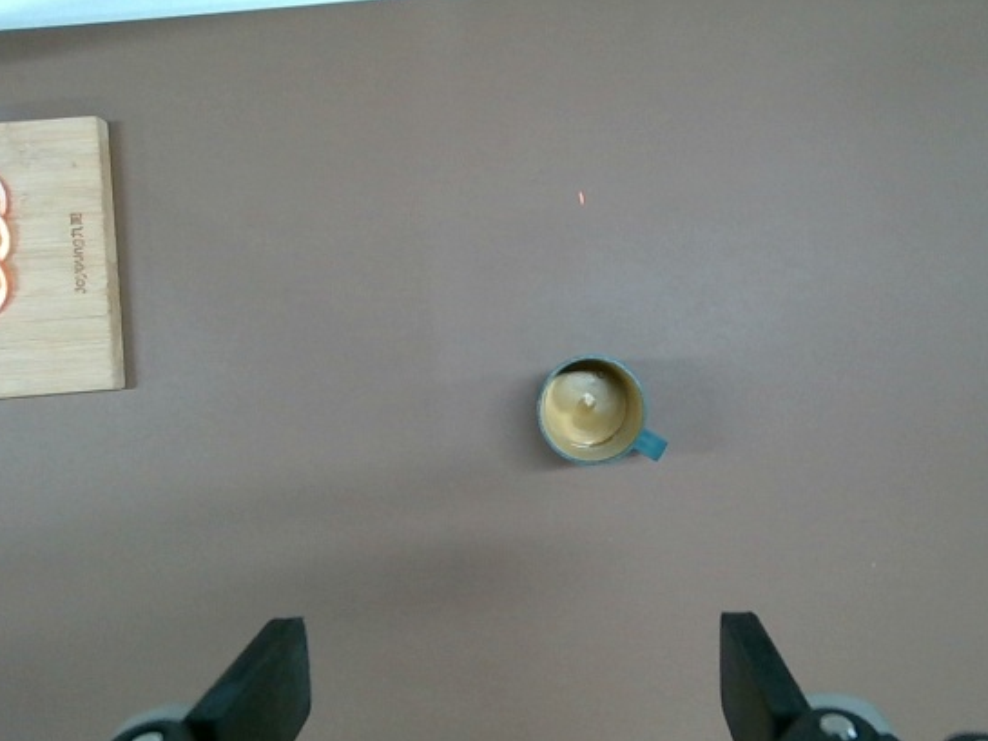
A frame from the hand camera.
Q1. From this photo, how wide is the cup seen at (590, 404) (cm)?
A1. Somewhere near 9.2 cm.

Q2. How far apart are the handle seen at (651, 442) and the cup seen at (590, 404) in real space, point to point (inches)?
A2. I get 2.5 in.

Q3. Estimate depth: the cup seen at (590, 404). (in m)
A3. Maybe 0.620 m.

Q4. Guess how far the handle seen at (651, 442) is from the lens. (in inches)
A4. Looks like 24.1 in.

